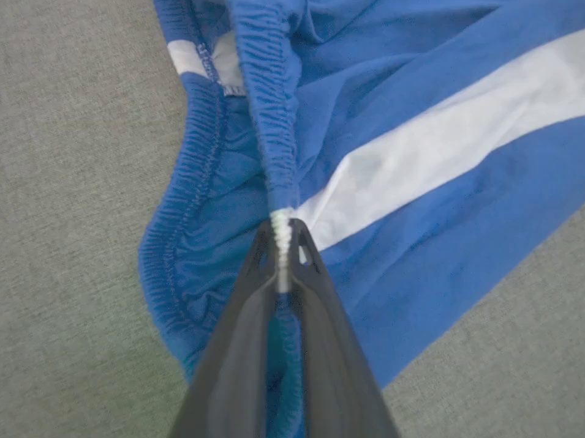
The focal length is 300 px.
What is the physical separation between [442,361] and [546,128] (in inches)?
4.83

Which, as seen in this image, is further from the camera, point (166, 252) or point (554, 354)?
point (554, 354)

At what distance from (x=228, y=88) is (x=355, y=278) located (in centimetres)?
9.8

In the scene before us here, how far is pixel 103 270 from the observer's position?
11.5cm

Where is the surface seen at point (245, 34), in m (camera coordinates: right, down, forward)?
(-0.017, -0.066, 0.102)

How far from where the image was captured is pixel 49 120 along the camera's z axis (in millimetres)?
120

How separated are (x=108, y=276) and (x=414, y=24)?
0.181 metres

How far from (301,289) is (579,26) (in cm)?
20.4

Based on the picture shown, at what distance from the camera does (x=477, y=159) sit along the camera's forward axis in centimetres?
13.8

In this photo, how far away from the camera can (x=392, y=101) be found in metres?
0.131

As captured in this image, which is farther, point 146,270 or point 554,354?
point 554,354

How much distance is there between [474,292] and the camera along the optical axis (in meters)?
0.137

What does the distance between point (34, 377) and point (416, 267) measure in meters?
0.161

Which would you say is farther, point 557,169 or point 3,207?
point 557,169

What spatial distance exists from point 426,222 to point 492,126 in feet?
0.184

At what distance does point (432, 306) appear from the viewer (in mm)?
133

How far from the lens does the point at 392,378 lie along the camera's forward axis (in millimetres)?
127

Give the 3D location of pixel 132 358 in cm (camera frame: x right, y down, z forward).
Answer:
(-6.3, 5.5, 11.4)

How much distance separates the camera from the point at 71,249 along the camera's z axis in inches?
4.51

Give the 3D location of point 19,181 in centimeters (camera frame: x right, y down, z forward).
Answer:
(-11.5, -1.5, 11.5)

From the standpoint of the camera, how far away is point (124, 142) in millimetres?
123
